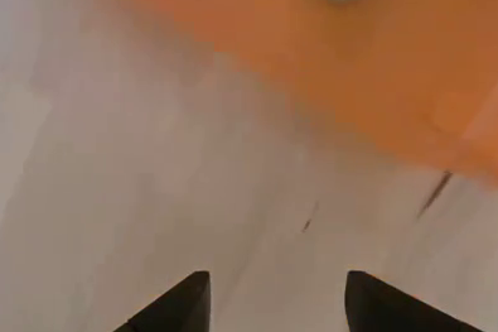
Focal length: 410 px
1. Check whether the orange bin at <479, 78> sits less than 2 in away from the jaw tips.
No.
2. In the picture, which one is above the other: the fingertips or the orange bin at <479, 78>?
The orange bin at <479, 78>.
